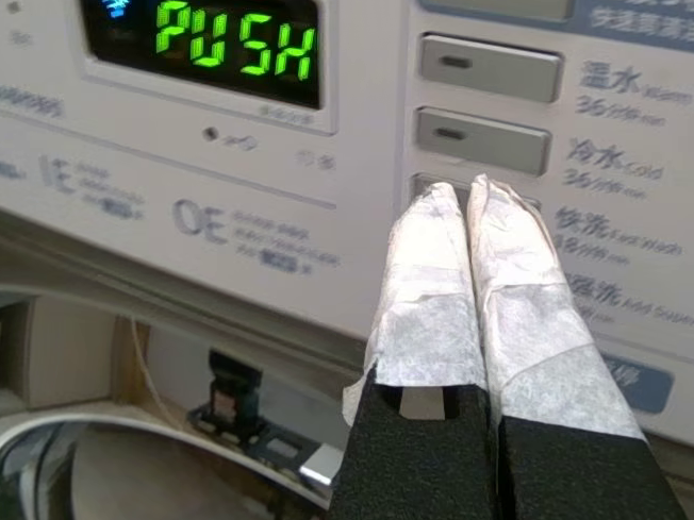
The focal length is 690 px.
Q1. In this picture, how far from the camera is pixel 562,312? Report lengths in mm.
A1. 100 mm.

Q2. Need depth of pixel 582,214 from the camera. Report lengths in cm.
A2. 15.1 cm.

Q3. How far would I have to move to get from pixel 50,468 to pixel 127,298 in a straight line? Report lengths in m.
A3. 0.303 m.

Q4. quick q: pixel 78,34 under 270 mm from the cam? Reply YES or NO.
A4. YES.

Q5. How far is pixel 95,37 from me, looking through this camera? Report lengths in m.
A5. 0.199 m.

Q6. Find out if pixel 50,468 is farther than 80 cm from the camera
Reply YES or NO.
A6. NO.

